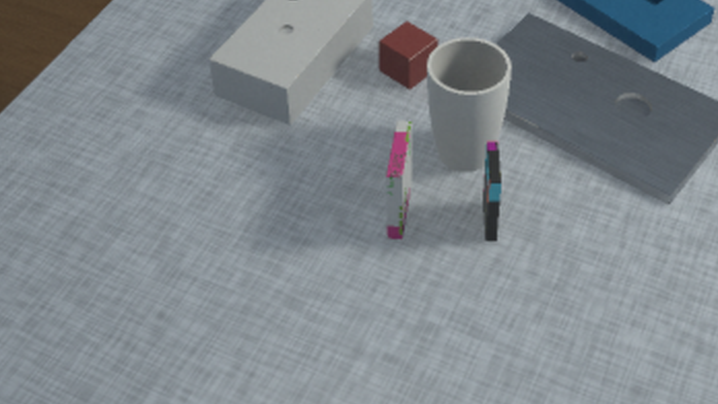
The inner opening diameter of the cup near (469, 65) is 48mm.
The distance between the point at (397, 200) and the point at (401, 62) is 142mm.
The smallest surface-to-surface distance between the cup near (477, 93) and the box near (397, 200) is 20mm.
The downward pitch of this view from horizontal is 50°.
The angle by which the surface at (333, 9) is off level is 0°.
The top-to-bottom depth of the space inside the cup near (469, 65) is 76mm.
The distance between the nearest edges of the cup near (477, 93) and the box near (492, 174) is 18mm.
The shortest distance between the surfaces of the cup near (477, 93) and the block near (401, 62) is 47mm.
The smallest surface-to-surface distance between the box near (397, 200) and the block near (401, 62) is 88mm.
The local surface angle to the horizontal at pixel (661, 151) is 0°.
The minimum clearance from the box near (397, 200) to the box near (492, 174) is 48mm.
